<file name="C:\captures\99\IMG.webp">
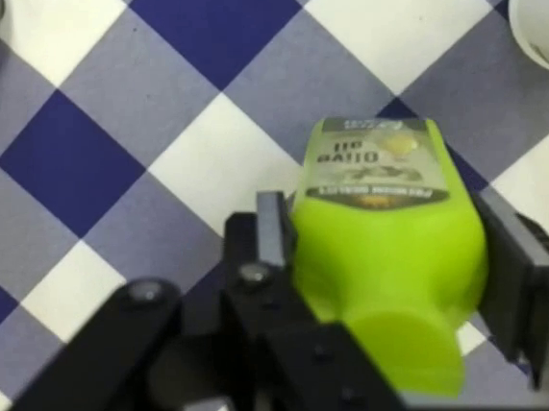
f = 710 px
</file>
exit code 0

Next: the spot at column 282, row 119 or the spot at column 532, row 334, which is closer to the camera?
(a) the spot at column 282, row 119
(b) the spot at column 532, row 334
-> (b) the spot at column 532, row 334
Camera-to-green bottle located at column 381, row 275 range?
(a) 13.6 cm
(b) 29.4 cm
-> (a) 13.6 cm
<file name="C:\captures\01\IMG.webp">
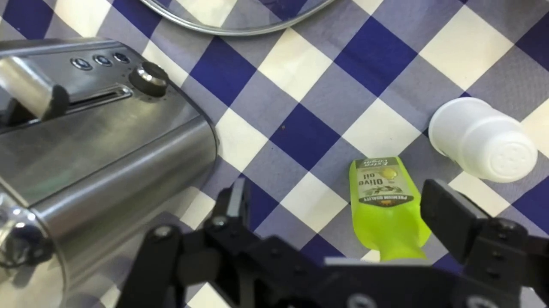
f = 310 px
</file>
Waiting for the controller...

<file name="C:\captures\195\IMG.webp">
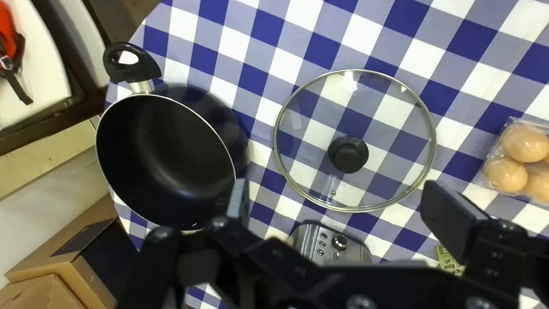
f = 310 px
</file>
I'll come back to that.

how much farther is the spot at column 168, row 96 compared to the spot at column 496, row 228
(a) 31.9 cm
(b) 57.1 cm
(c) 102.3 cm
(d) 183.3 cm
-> (a) 31.9 cm
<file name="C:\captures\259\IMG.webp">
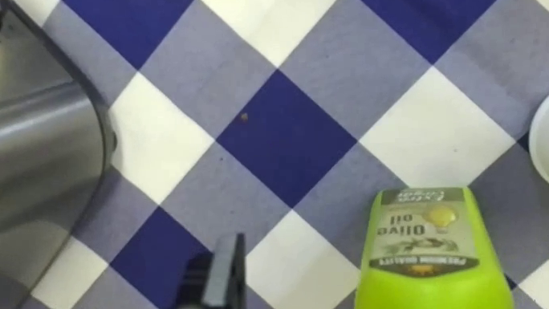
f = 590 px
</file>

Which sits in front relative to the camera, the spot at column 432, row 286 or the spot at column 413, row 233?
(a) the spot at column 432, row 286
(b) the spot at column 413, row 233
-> (a) the spot at column 432, row 286
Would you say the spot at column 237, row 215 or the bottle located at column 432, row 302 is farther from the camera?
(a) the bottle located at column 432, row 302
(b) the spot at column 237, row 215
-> (b) the spot at column 237, row 215
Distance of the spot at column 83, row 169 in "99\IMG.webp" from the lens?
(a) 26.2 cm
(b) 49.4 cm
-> (a) 26.2 cm
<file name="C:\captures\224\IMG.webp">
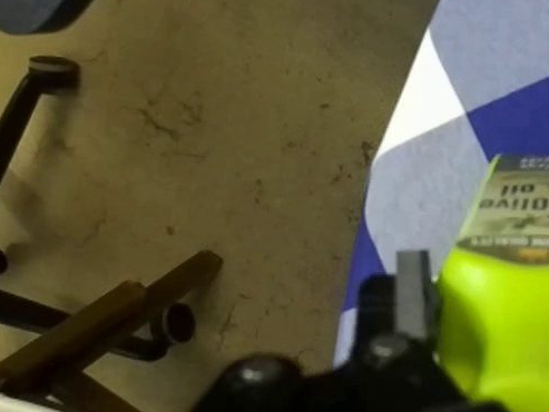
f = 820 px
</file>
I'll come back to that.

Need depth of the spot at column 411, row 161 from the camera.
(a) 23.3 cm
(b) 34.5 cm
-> (a) 23.3 cm
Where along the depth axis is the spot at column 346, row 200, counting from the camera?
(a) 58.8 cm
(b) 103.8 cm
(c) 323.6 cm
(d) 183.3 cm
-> (b) 103.8 cm
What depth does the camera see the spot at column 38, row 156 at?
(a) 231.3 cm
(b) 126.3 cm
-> (b) 126.3 cm
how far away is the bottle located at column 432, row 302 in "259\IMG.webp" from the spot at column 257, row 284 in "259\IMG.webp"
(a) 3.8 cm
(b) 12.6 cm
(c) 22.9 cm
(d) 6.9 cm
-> (b) 12.6 cm
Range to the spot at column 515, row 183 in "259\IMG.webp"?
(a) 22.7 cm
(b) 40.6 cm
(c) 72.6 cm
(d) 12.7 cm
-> (a) 22.7 cm
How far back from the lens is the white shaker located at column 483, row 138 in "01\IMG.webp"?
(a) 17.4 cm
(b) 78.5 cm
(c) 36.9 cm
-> (a) 17.4 cm
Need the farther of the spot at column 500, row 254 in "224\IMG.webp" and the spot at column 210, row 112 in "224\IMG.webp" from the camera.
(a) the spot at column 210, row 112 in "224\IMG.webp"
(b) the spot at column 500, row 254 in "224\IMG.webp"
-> (a) the spot at column 210, row 112 in "224\IMG.webp"
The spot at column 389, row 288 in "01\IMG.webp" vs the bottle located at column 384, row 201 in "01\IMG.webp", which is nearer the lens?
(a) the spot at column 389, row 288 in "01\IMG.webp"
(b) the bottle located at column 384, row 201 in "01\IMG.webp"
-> (a) the spot at column 389, row 288 in "01\IMG.webp"
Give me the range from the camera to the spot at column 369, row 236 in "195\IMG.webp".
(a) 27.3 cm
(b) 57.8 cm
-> (b) 57.8 cm
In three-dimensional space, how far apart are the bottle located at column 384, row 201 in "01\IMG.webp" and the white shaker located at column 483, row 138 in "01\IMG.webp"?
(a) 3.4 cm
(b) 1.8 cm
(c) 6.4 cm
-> (c) 6.4 cm
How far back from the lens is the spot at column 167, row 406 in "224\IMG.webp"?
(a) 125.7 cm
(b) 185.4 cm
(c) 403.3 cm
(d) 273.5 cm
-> (a) 125.7 cm
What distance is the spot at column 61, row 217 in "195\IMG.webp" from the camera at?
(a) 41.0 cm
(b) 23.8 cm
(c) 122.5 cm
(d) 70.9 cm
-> (c) 122.5 cm
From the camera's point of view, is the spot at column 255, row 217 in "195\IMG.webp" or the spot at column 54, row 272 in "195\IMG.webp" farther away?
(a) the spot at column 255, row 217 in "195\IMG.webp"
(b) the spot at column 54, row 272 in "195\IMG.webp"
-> (b) the spot at column 54, row 272 in "195\IMG.webp"
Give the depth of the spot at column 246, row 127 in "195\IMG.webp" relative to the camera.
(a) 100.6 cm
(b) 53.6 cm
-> (b) 53.6 cm
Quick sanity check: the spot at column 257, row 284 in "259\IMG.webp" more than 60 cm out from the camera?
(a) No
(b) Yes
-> (a) No
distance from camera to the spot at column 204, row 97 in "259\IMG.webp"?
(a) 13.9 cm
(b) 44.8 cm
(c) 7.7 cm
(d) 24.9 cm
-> (d) 24.9 cm
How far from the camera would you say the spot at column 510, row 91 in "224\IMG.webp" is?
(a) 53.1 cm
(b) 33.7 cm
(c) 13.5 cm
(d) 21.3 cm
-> (d) 21.3 cm
